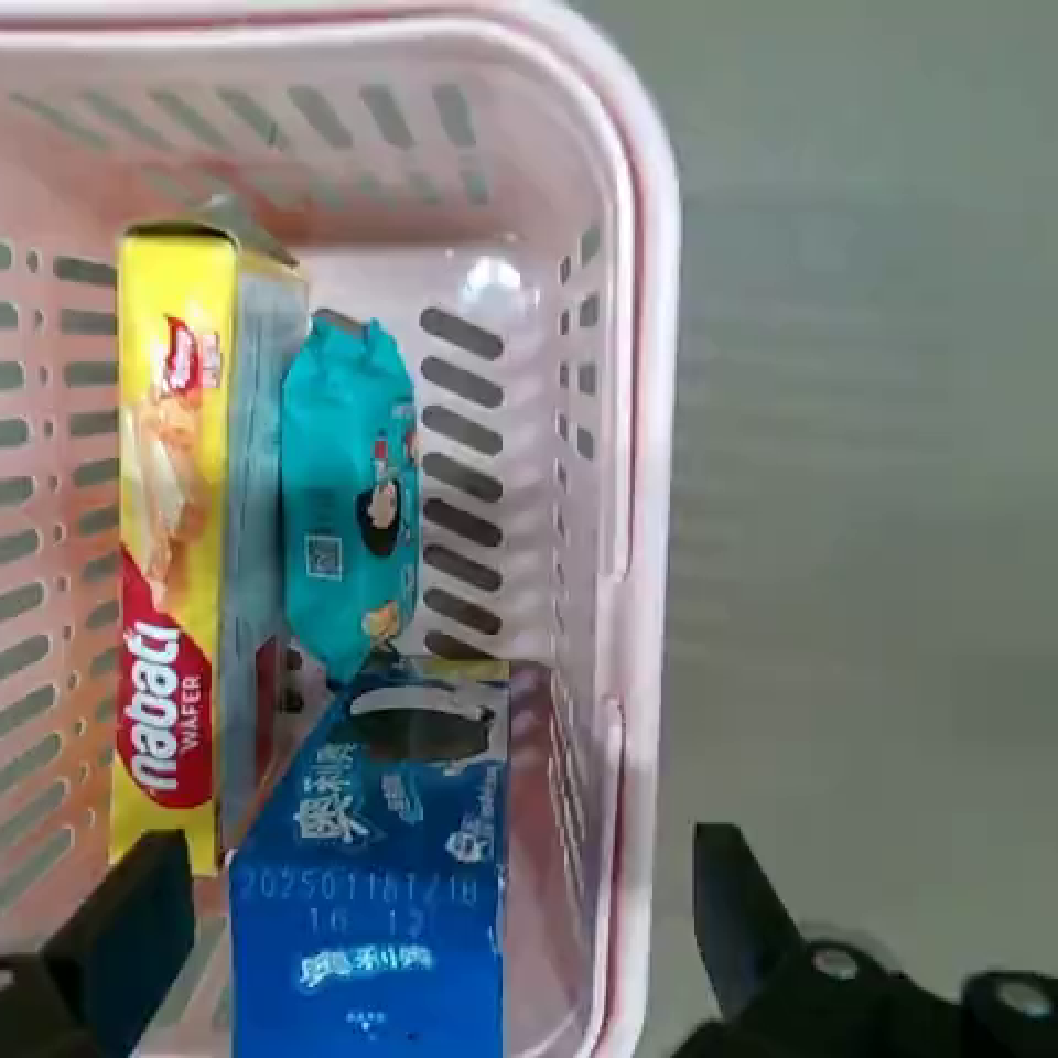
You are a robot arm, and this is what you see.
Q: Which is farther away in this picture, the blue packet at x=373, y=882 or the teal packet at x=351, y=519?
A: the teal packet
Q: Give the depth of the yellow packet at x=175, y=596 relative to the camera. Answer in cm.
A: It's roughly 24.8 cm from the lens.
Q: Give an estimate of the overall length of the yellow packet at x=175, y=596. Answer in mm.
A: About 200 mm.
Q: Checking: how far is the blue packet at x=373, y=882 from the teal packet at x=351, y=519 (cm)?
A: Best guess: 13.8 cm.
